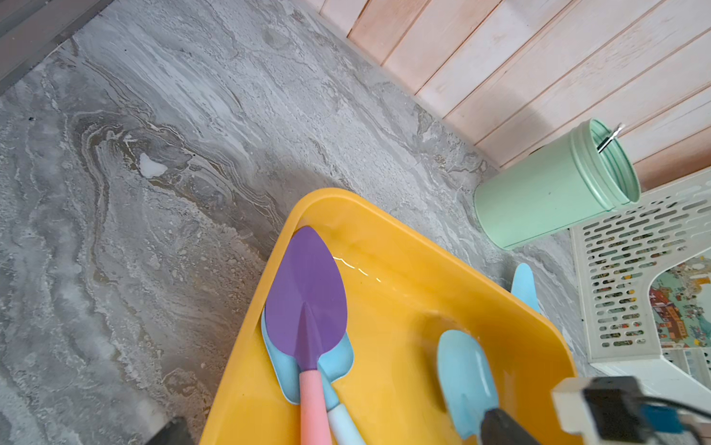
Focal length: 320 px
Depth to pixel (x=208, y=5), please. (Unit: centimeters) approx. 35.8 cm
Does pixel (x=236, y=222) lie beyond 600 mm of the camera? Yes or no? no
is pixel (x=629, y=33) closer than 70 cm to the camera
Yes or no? yes
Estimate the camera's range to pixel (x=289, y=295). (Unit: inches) approx. 9.8 in
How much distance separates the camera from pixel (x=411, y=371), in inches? approx. 12.4 in
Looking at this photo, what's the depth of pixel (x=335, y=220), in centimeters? approx. 28.2 cm
